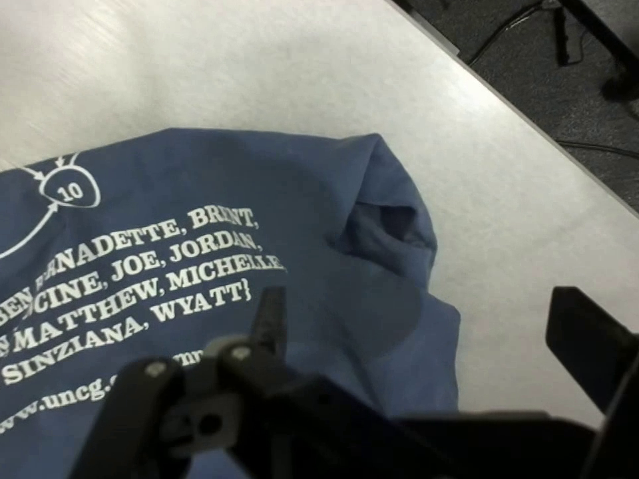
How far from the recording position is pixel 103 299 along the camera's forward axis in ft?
0.85

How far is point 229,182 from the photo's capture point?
23.7 centimetres

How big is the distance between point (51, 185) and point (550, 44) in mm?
966

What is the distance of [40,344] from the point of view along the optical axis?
0.820ft

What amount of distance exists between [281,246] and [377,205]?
53mm

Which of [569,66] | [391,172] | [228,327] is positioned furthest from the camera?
[569,66]

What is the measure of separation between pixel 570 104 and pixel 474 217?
2.752ft

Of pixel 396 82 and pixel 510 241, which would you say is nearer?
pixel 396 82

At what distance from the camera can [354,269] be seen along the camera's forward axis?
0.22 m

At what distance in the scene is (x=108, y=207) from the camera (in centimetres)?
24.9

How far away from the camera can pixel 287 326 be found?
0.27 metres

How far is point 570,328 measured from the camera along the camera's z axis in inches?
5.69

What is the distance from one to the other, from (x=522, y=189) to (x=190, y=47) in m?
0.19

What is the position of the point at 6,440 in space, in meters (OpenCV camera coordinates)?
(-0.168, 0.108, 0.263)

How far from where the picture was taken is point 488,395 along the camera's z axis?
0.974 ft

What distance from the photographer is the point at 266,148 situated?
9.33 inches

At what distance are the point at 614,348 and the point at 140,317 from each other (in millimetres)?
228

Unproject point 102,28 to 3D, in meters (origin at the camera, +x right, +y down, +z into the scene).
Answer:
(-0.109, -0.106, 0.245)

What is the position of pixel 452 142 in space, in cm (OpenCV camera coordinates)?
(7.1, -5.2, 26.3)

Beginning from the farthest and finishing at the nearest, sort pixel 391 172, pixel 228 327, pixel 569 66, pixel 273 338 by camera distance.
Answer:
pixel 569 66, pixel 228 327, pixel 391 172, pixel 273 338

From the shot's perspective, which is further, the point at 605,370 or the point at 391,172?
the point at 391,172

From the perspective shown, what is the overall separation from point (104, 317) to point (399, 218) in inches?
6.41
